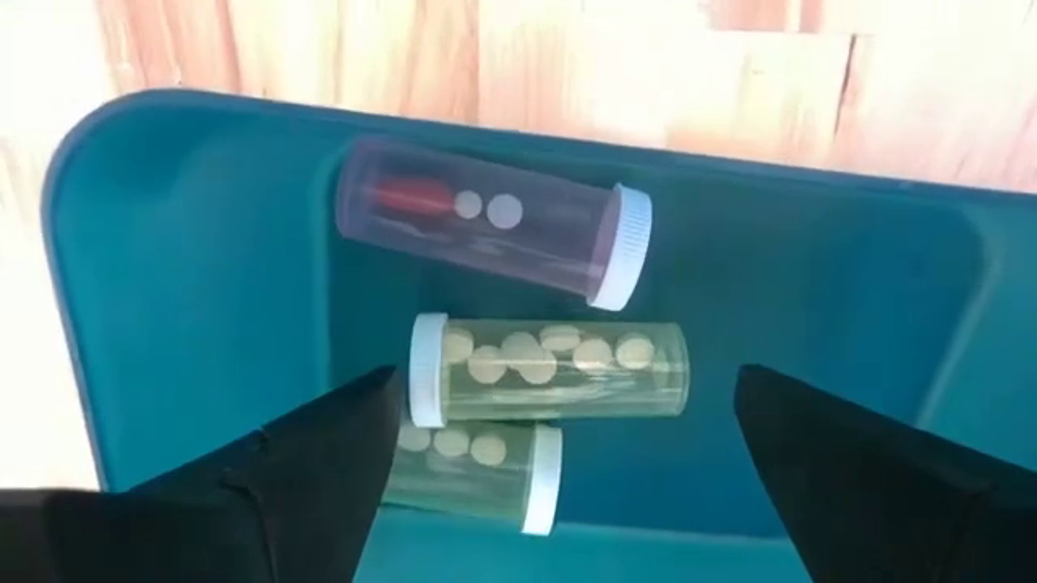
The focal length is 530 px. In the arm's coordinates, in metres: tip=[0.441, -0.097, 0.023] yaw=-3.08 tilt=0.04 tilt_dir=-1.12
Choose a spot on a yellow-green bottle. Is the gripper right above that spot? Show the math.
Yellow-green bottle: pixel (551, 371)
Going straight down, the gripper lands at: (566, 359)
Error right in the picture ≈ -0.003 m
Error up in the picture ≈ -0.003 m
Picture right, in the arm's axes = (cos(yaw), sin(yaw)) = (cos(-3.08), sin(-3.08)) = (-0.998, -0.062)
Picture up, in the arm's axes = (-sin(yaw), cos(yaw)) = (0.062, -0.998)
Move = error right × picture right + error up × picture up = -0.003 × (-0.998, -0.062) + (-0.003) × (0.062, -0.998) = (0.003, 0.003) m
New position = tip + move = (0.441, -0.097) + (0.003, 0.003) = (0.444, -0.094) m
Length of the move = √(0.003² + 0.003²) = 0.004 m
Lined up (within 0.02 m)? 0.004 < 0.02, so yes
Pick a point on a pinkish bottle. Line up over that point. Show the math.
Pinkish bottle: pixel (485, 219)
Going straight down, the gripper lands at: (566, 359)
Error right in the picture ≈ -0.018 m
Error up in the picture ≈ 0.031 m
Picture right, in the arm's axes = (cos(yaw), sin(yaw)) = (cos(-3.08), sin(-3.08)) = (-0.998, -0.062)
Picture up, in the arm's axes = (-sin(yaw), cos(yaw)) = (0.062, -0.998)
Move = error right × picture right + error up × picture up = -0.018 × (-0.998, -0.062) + 0.031 × (0.062, -0.998) = (0.020, -0.030) m
New position = tip + move = (0.441, -0.097) + (0.020, -0.030) = (0.461, -0.127) m
Length of the move = √(0.020² + (-0.030)²) = 0.036 m
Already lined up (within 0.02 m)? 0.036 ≥ 0.02, so no
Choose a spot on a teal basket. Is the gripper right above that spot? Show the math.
Teal basket: pixel (179, 258)
Going straight down, the gripper lands at: (566, 359)
Error right in the picture ≈ -0.063 m
Error up in the picture ≈ 0.031 m
Picture right, in the arm's axes = (cos(yaw), sin(yaw)) = (cos(-3.08), sin(-3.08)) = (-0.998, -0.062)
Picture up, in the arm's axes = (-sin(yaw), cos(yaw)) = (0.062, -0.998)
Move = error right × picture right + error up × picture up = -0.063 × (-0.998, -0.062) + 0.031 × (0.062, -0.998) = (0.065, -0.027) m
New position = tip + move = (0.441, -0.097) + (0.065, -0.027) = (0.506, -0.124) m
Length of the move = √(0.065² + (-0.027)²) = 0.070 m
Lined up (within 0.02 m)? 0.070 ≥ 0.02, so no
